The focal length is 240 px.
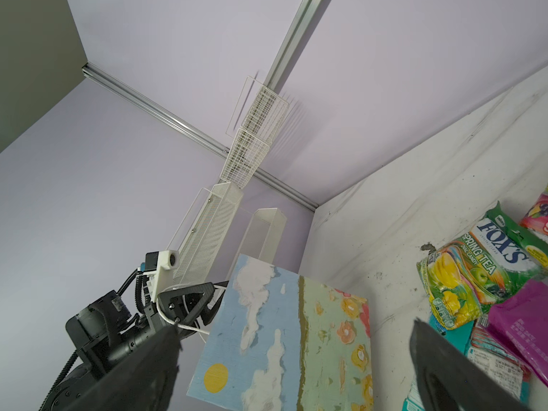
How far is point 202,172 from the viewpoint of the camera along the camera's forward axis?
909 mm

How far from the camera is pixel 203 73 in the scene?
0.690 meters

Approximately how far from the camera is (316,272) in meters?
0.763

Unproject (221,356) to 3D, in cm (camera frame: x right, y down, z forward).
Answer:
(-7.1, 19.1, 34.0)

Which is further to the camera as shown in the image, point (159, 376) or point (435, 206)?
point (435, 206)

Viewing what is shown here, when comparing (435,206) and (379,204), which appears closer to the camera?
(435,206)

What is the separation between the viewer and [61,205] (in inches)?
28.87

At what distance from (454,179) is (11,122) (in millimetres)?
1101

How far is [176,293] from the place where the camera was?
377 mm

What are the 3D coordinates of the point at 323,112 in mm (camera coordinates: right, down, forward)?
(137, -240, 646)

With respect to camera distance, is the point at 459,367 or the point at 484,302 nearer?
the point at 459,367

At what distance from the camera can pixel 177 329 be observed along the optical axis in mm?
361

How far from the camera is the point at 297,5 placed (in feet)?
1.513

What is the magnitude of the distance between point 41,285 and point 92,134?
16.94 inches

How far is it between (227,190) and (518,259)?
65.3cm

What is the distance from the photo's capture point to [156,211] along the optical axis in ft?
2.675

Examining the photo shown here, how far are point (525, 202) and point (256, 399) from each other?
447 millimetres

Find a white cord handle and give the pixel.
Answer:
(190, 327)
